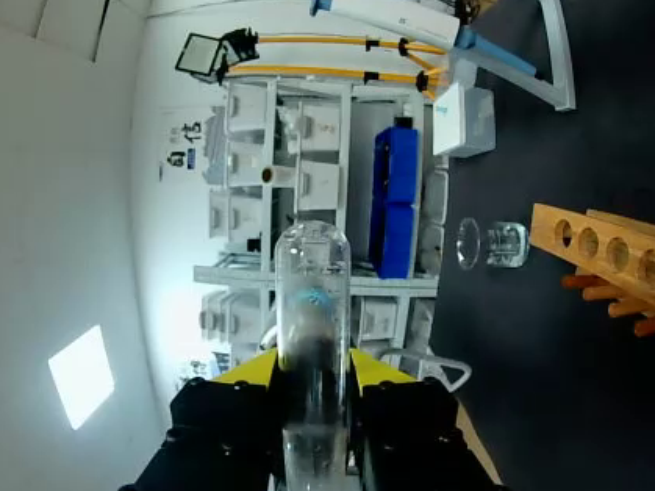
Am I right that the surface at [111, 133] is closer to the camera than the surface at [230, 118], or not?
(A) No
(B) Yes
(A) No
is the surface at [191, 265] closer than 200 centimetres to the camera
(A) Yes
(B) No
(B) No
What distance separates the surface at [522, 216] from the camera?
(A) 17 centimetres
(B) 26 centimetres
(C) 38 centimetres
(C) 38 centimetres
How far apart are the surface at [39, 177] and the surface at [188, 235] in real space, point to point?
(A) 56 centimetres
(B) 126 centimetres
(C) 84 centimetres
(B) 126 centimetres
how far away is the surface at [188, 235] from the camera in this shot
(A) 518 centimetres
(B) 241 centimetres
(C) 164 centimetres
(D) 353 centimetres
(B) 241 centimetres
